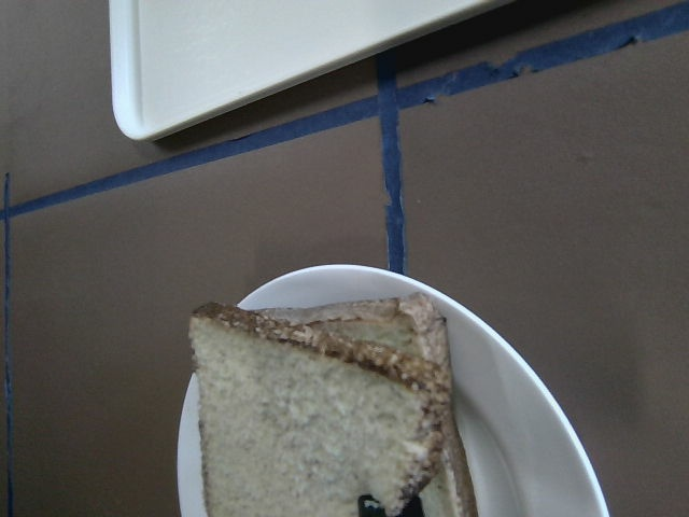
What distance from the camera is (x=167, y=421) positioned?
31.5cm

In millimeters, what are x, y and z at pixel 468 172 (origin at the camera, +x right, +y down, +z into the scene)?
(51, -35, 207)

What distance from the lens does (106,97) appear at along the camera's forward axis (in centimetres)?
36.3

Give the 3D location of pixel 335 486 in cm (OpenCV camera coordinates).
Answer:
(-0.4, 7.7, 16.8)

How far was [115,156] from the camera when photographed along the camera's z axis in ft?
1.16

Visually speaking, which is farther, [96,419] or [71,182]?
[71,182]

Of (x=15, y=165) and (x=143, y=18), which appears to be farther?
(x=15, y=165)

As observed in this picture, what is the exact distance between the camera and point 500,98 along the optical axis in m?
0.20

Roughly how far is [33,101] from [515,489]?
466 millimetres

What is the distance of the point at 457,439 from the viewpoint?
0.590 feet

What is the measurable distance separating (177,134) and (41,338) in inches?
8.86

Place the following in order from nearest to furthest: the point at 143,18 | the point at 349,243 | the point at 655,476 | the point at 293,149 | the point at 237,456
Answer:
1. the point at 655,476
2. the point at 237,456
3. the point at 349,243
4. the point at 293,149
5. the point at 143,18

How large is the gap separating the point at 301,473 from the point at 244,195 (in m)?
0.16

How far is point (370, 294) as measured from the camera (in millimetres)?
194

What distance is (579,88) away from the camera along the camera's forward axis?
0.18 meters

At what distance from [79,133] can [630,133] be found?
1.224ft

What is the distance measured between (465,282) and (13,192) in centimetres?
42.7

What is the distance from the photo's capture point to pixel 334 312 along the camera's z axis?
0.19 meters

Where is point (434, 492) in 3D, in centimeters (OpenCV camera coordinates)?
(3.1, 8.2, 17.3)

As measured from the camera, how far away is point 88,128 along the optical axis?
1.230 ft

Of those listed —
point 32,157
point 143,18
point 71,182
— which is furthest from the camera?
point 32,157

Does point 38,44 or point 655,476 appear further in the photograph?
point 38,44

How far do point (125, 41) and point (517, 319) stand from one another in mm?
311
